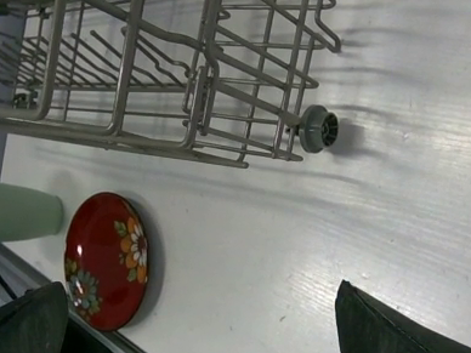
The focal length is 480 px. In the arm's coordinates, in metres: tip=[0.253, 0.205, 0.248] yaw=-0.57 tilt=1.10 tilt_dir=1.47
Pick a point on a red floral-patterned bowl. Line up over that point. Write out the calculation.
Red floral-patterned bowl: at (105, 256)
Spot straight below the gripper: (441, 273)
Offset right in the picture ≈ -0.369 m
Offset up in the picture ≈ 0.011 m
Picture right, in the arm's axes = (cos(yaw), sin(yaw)) = (cos(-0.57), sin(-0.57)) = (0.842, -0.540)
Picture up, in the arm's axes = (-sin(yaw), cos(yaw)) = (0.540, 0.842)
Move = offset right × picture right + offset up × picture up = -0.369 × (0.842, -0.540) + 0.011 × (0.540, 0.842) = (-0.305, 0.209) m
Goal = tip + move = (0.253, 0.205) + (-0.305, 0.209) = (-0.052, 0.414) m
Distance to move = √((-0.305)² + 0.209²) = 0.370 m
Lined up to begin with (within 0.02 m)? 0.370 ≥ 0.02, so no
